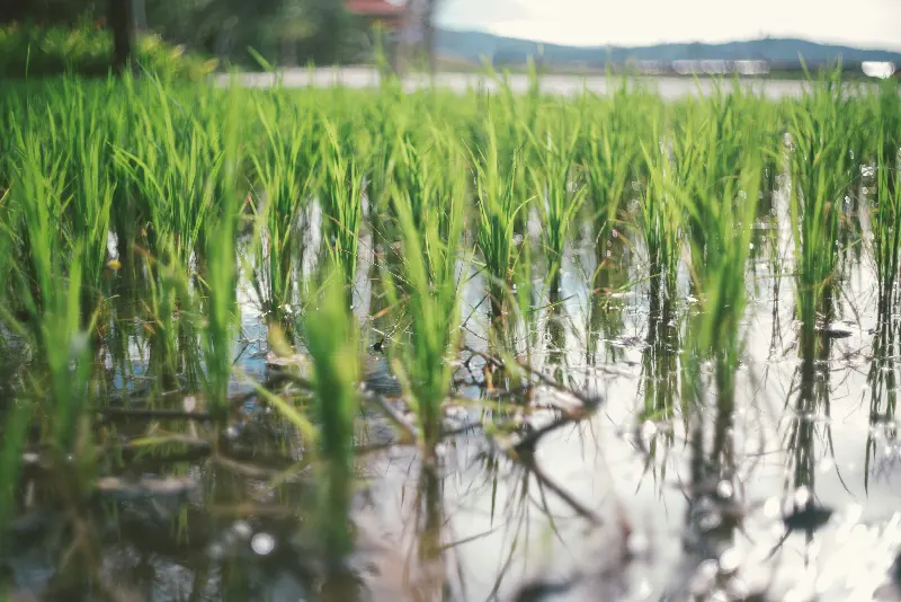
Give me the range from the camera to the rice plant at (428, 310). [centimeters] 106 cm.
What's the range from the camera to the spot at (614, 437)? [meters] 1.10 m.
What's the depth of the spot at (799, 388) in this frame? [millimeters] 1214 mm.
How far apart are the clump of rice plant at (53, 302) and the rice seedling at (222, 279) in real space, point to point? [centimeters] 19 cm.
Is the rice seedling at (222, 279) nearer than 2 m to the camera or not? Yes.
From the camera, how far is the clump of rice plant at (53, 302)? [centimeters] 114 cm.
